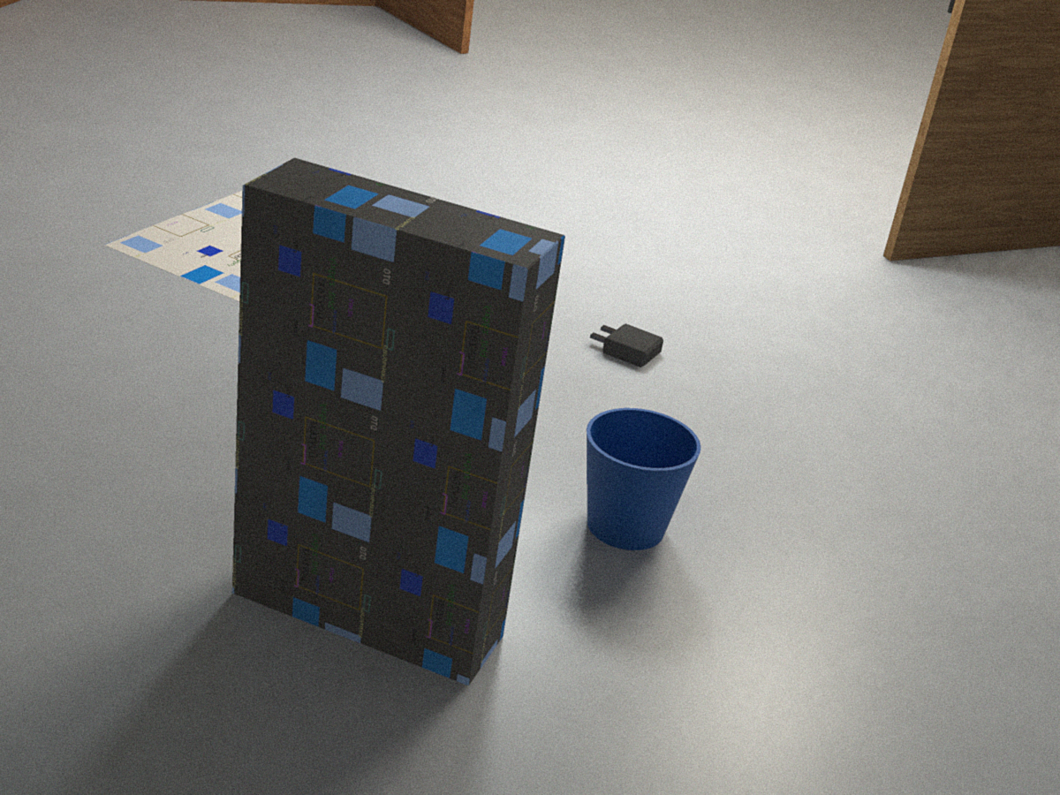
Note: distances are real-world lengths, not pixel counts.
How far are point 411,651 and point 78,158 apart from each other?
91.2 cm

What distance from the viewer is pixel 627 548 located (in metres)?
1.050

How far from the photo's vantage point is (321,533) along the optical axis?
0.889 metres

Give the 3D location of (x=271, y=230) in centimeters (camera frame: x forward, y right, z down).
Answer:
(80.1, -15.1, -9.8)

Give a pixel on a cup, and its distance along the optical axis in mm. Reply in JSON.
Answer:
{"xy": [631, 490], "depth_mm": 1013}

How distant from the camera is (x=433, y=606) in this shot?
2.884ft

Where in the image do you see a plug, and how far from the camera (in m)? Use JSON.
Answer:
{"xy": [630, 344], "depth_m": 1.310}

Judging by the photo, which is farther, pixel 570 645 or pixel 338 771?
pixel 570 645

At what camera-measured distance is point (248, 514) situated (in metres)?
0.908

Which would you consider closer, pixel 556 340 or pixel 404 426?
pixel 404 426

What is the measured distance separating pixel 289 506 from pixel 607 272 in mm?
677

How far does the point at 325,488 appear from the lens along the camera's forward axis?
87.2cm

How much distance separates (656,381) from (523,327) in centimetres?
53.6

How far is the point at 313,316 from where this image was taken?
816 millimetres

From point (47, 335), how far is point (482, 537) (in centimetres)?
57.0

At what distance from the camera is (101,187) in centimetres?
150.8

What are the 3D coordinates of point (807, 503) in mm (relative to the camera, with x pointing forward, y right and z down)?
(1141, 232, 89)

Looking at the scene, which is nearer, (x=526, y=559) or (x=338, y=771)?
(x=338, y=771)

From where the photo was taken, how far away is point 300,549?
2.963ft
